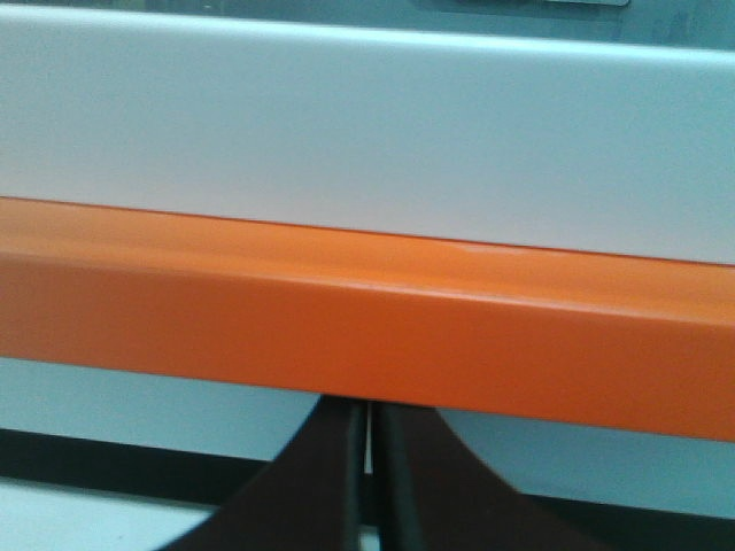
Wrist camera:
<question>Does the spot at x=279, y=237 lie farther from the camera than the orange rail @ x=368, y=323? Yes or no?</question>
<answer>Yes</answer>
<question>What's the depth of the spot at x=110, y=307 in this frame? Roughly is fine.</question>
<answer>~0.13 m</answer>
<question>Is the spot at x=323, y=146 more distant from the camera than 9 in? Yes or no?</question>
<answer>No</answer>
